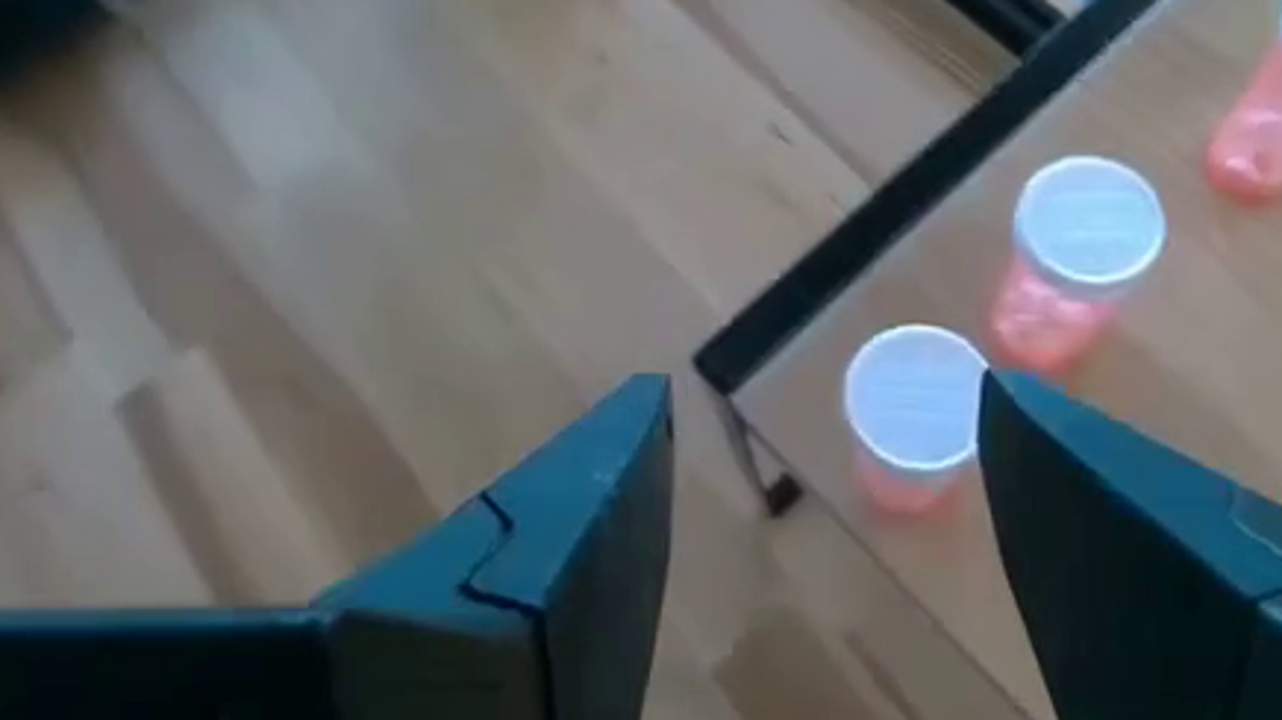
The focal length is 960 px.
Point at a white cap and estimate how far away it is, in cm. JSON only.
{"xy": [918, 365], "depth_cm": 16.8}
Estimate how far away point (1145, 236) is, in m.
0.175
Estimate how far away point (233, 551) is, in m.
0.375
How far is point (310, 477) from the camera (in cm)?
38.5
